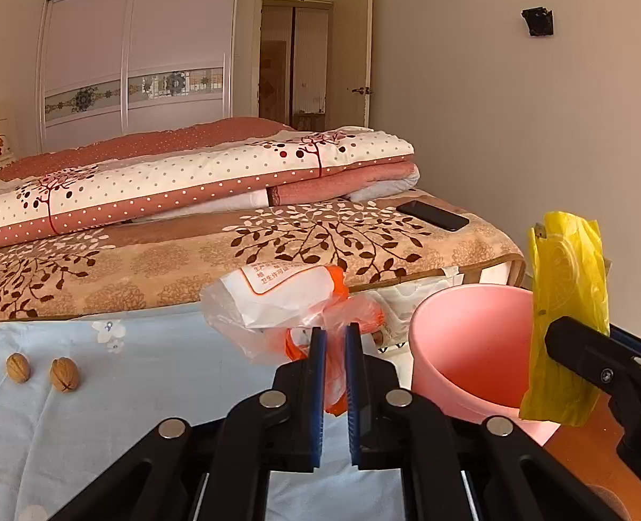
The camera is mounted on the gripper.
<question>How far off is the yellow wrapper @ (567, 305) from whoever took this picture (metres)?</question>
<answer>around 0.107 metres</answer>
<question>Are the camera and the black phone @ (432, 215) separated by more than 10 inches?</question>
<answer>yes</answer>
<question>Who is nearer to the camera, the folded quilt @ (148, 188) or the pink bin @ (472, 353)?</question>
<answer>the pink bin</answer>
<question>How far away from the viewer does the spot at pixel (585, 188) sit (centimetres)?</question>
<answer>around 96.8 centimetres</answer>
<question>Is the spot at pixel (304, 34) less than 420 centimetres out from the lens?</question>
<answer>yes</answer>
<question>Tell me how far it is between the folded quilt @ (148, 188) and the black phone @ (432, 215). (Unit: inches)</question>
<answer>around 23.3 inches</answer>
